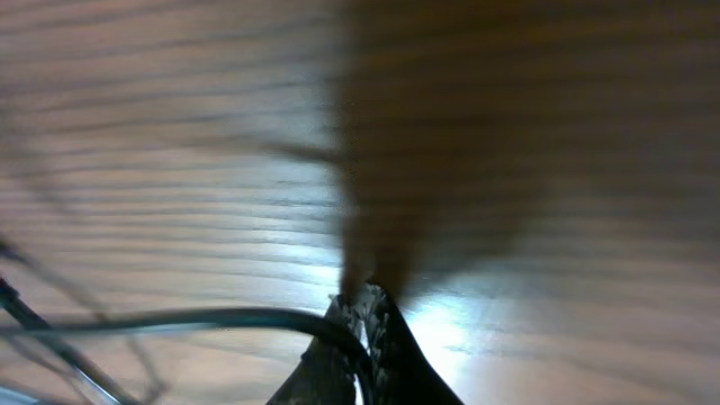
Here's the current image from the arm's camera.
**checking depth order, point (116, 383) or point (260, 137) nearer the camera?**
Point (260, 137).

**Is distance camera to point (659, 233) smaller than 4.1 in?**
Yes.

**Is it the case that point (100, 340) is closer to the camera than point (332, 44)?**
No.

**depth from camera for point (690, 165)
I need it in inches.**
About 2.6 in.

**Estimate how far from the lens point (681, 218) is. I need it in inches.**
About 2.8 in.

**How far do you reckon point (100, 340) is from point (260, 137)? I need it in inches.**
About 4.2 in.

